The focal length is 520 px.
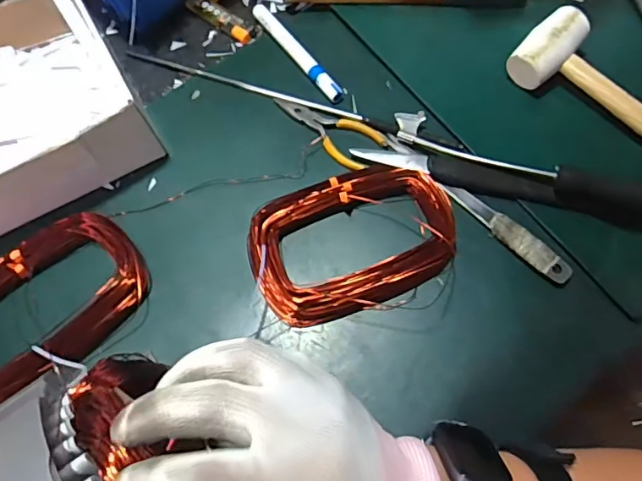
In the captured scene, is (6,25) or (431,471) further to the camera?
(6,25)

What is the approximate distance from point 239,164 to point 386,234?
0.162 metres

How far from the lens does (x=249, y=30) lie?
57.0 cm

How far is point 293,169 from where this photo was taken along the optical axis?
1.666 ft

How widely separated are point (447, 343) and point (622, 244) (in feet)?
0.631

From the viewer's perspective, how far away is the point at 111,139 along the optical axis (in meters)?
0.464

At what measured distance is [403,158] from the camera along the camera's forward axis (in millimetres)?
490

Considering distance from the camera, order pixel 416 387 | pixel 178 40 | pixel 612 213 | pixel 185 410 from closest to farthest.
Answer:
pixel 185 410 < pixel 416 387 < pixel 612 213 < pixel 178 40

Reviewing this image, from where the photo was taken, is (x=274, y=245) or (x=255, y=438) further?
(x=274, y=245)

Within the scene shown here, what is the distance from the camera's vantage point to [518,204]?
0.468 m

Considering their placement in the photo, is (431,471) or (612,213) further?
(612,213)

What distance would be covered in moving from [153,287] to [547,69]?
1.372ft

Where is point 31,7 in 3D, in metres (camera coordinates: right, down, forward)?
(-0.276, -0.223, 0.520)

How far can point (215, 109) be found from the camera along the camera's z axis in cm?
54.1

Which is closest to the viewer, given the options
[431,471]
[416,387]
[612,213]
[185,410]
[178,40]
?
[185,410]

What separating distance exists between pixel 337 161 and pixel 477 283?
6.85 inches

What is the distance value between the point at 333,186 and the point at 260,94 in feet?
0.448

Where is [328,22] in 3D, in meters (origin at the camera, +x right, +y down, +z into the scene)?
(0.009, -0.238, 0.573)

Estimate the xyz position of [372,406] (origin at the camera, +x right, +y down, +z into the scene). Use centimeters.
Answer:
(4.2, 13.4, 42.1)

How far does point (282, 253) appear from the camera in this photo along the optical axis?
480mm

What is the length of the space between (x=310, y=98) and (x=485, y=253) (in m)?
0.232

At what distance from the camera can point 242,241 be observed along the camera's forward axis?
18.79 inches

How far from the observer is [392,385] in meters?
0.425
